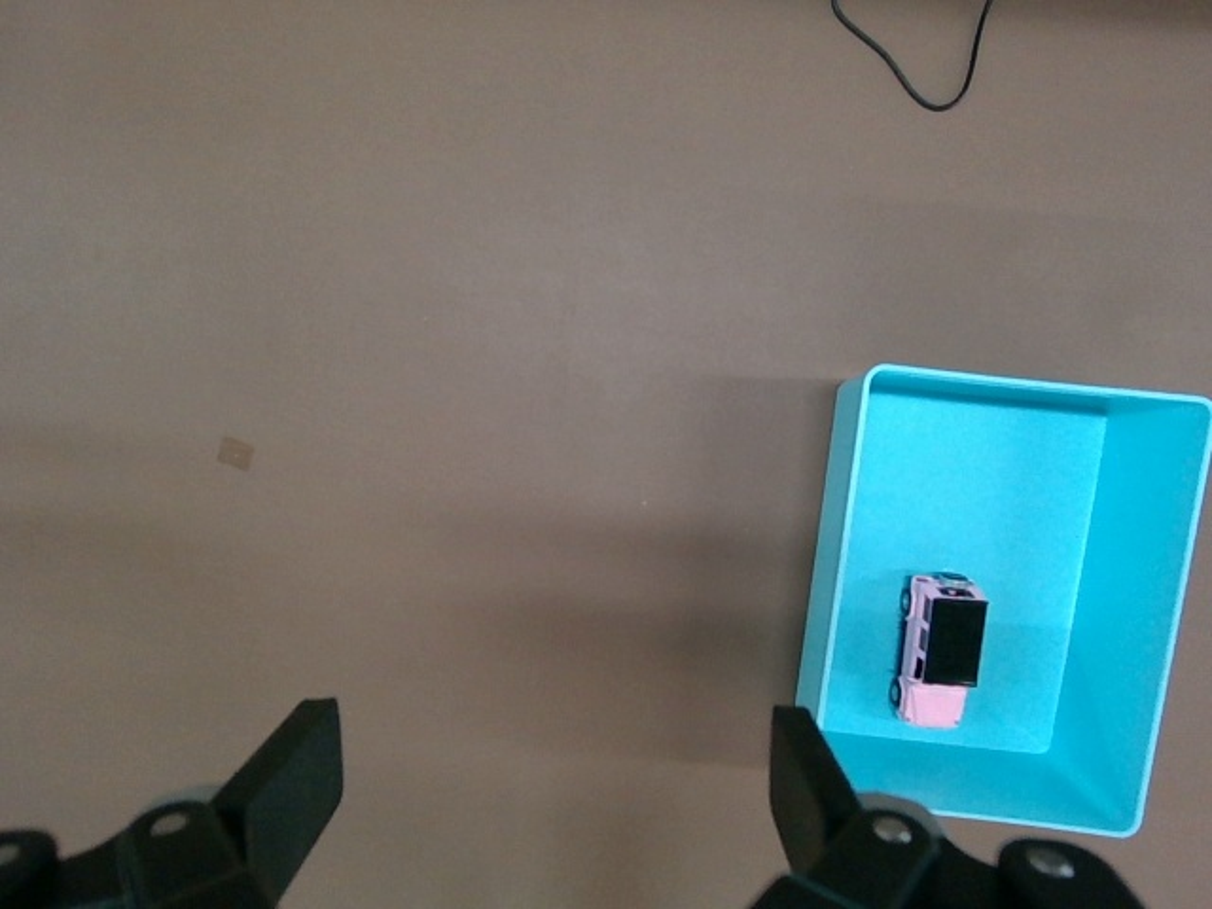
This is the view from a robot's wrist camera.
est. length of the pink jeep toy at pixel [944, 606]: 12.5 centimeters.
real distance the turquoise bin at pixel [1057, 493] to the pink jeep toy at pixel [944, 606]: 14.7 centimeters.
